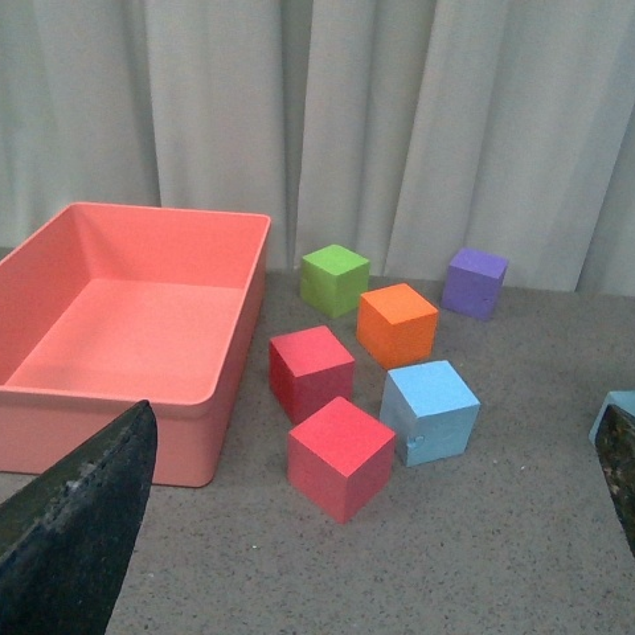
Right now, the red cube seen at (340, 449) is 292 mm from the gripper tips.
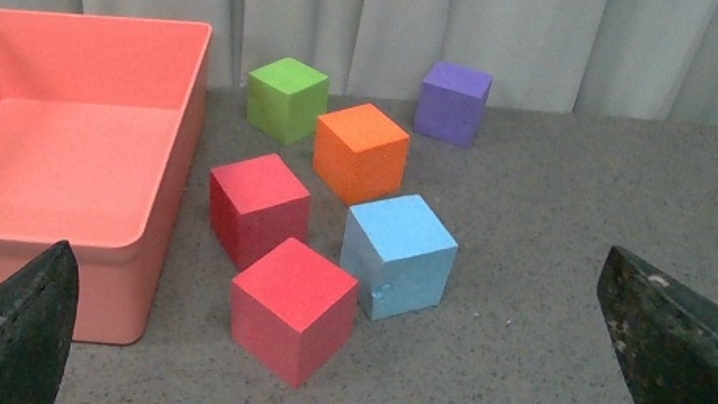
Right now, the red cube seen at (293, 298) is 294 mm from the gripper tips.
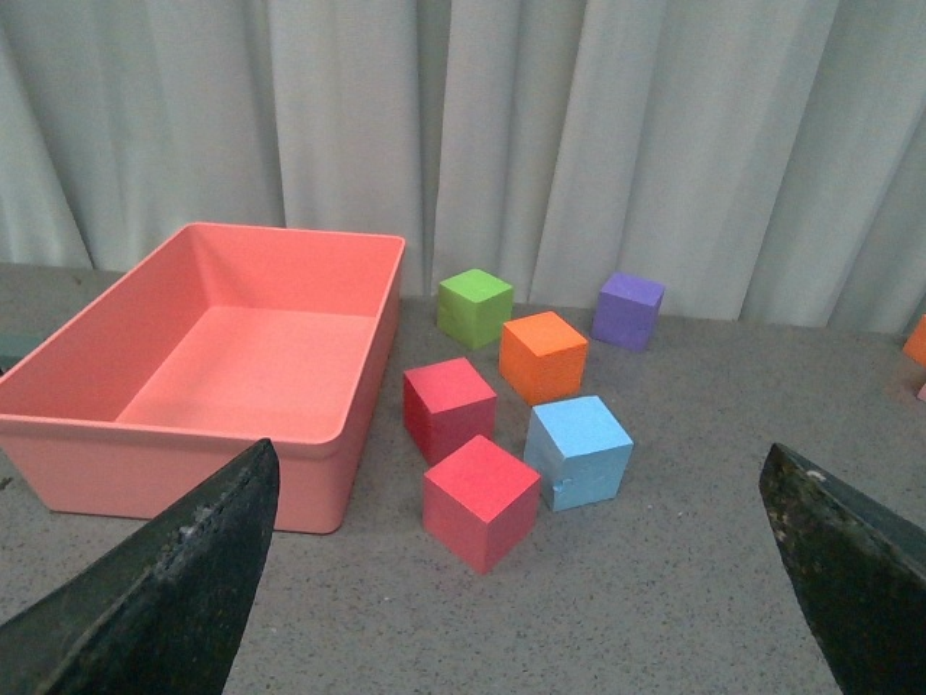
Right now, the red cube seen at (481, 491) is 293 mm from the gripper tips.
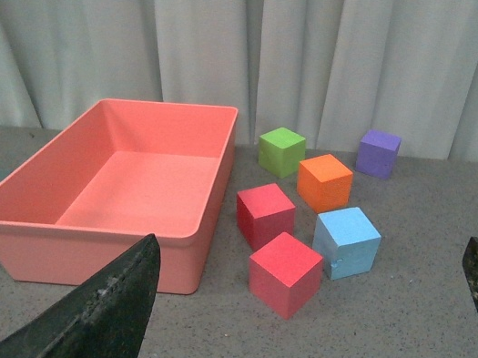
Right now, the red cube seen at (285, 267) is 293 mm from the gripper tips.
